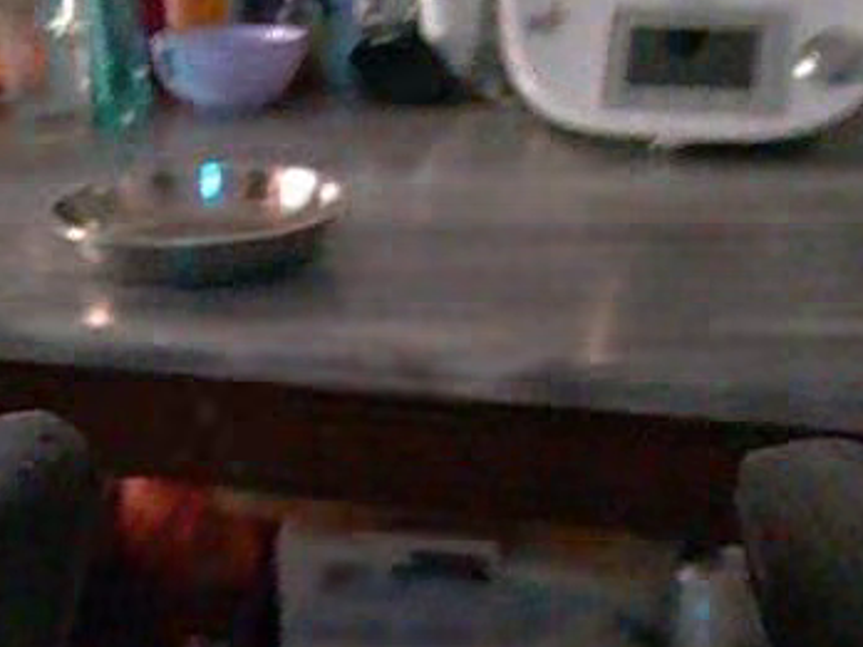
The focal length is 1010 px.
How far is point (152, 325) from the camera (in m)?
0.446
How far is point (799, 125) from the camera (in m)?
0.679
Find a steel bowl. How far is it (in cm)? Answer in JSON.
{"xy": [226, 209], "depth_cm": 55.4}
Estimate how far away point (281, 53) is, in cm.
86.8
